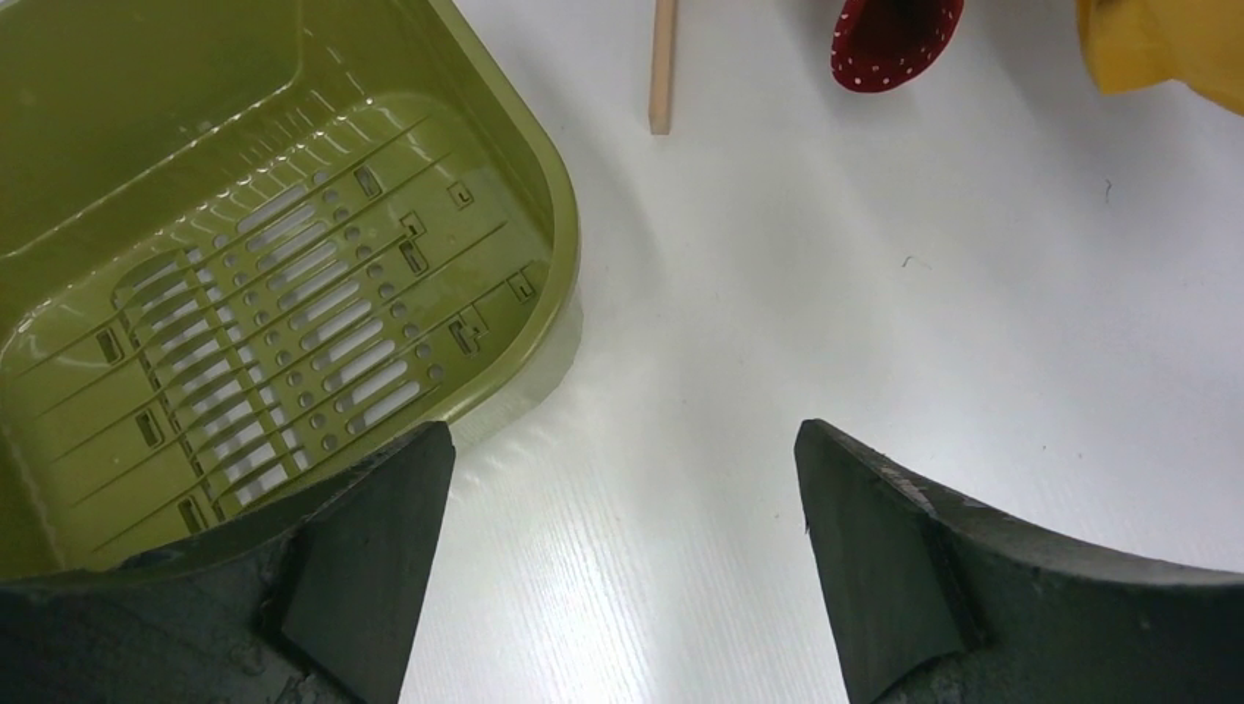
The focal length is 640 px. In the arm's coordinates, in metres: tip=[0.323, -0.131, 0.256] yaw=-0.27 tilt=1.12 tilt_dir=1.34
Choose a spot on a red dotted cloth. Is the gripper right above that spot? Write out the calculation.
Red dotted cloth: pixel (892, 33)
Spot straight below the gripper: (666, 478)
Gap right in the image: about 0.127 m
Gap up in the image: about 0.222 m
Image right, in the arm's axes = (cos(yaw), sin(yaw)) = (cos(-0.27), sin(-0.27)) = (0.964, -0.267)
Image up, in the arm's axes = (-sin(yaw), cos(yaw)) = (0.267, 0.964)
Move = gap right * image right + gap up * image up = 0.127 * (0.964, -0.267) + 0.222 * (0.267, 0.964) = (0.182, 0.180) m
Target = tip + move = (0.323, -0.131) + (0.182, 0.180) = (0.505, 0.049) m
Length of the move = sqrt(0.182^2 + 0.180^2) = 0.256 m
Lined up (within 0.02 m)? 0.256 >= 0.02, so no
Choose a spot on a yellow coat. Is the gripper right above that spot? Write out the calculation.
Yellow coat: pixel (1150, 40)
Spot straight below the gripper: (666, 478)
Gap right in the image: about 0.213 m
Gap up in the image: about 0.171 m
Image right, in the arm's axes = (cos(yaw), sin(yaw)) = (cos(-0.27), sin(-0.27)) = (0.964, -0.267)
Image up, in the arm's axes = (-sin(yaw), cos(yaw)) = (0.267, 0.964)
Move = gap right * image right + gap up * image up = 0.213 * (0.964, -0.267) + 0.171 * (0.267, 0.964) = (0.251, 0.108) m
Target = tip + move = (0.323, -0.131) + (0.251, 0.108) = (0.574, -0.023) m
Length of the move = sqrt(0.251^2 + 0.108^2) = 0.273 m
Lined up (within 0.02 m)? 0.273 >= 0.02, so no
